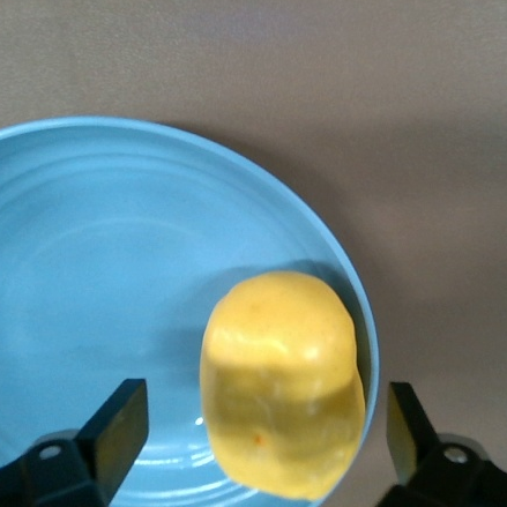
Centering the claw on the plate at (91,238) means moving it 72 mm to the left and 55 mm up.
Along the tool axis, the plate at (91,238) sits beyond the tool tip by 21 mm.
